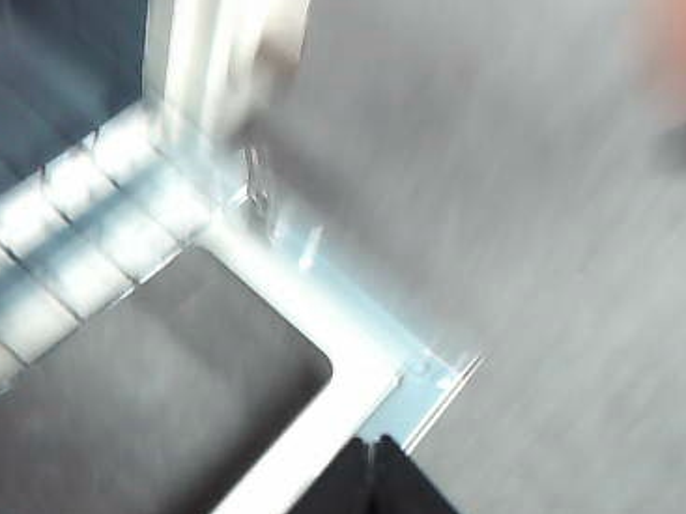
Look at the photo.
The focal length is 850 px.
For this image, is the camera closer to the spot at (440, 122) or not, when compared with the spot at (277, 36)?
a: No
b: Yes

a: No

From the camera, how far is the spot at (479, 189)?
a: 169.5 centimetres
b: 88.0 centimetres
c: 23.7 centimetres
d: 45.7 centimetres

d: 45.7 centimetres

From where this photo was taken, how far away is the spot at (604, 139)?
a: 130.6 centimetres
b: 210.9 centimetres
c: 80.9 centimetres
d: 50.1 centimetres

d: 50.1 centimetres

